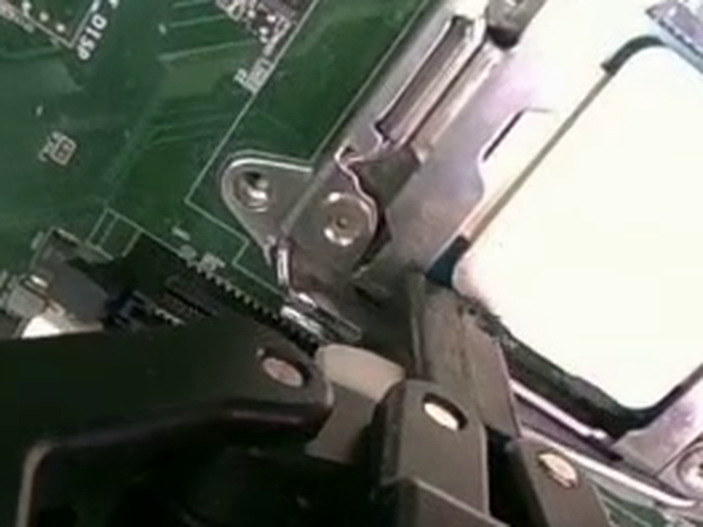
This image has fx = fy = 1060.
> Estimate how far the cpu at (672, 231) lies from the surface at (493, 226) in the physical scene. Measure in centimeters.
approximately 2.4 cm
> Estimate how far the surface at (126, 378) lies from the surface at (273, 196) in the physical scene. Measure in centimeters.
approximately 6.1 cm
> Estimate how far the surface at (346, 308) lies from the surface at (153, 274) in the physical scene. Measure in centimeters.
approximately 2.9 cm
